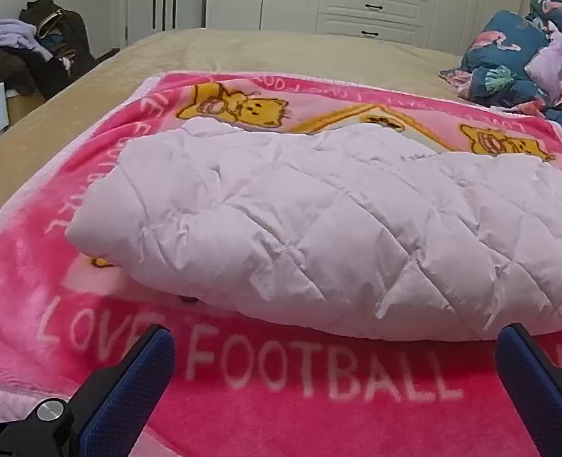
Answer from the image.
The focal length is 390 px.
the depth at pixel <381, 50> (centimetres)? 154.8
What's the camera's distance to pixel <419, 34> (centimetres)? 252.5
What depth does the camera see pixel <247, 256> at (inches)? 11.4
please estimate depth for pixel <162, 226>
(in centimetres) 28.9
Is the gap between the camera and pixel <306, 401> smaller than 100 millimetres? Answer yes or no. No.
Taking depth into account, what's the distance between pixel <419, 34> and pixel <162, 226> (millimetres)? 2866
